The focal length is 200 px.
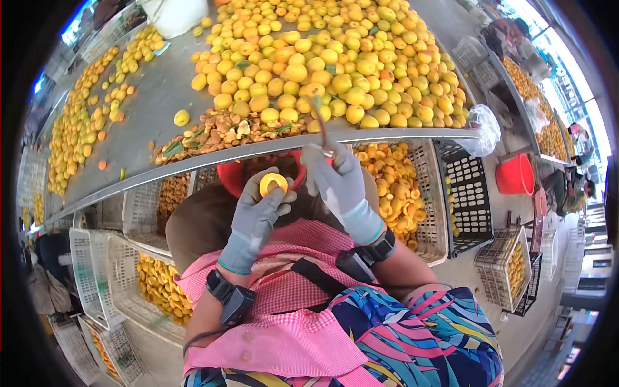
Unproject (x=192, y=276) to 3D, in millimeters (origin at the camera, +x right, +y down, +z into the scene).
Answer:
(-268, 163, 339)

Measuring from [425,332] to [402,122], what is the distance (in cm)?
45.8

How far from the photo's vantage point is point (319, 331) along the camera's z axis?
20.8cm

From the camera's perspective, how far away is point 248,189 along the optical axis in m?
0.311

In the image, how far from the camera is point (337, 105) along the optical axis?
1.429 feet

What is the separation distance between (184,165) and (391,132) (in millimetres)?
485

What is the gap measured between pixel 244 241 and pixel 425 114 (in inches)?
20.10

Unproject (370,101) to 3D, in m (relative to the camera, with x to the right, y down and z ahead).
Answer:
(0.132, -0.250, 0.446)

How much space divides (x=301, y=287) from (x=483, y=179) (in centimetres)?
91.9

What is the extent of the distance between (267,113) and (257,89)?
76 mm

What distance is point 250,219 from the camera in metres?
0.283

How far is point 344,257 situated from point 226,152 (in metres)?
0.315

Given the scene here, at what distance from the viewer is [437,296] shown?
241mm

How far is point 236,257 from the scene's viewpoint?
26.9 centimetres

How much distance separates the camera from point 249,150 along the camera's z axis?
386mm

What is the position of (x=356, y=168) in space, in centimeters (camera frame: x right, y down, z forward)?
(5.0, -4.2, 25.2)

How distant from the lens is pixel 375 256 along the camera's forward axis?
27.7 cm

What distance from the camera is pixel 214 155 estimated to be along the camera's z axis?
1.241 ft
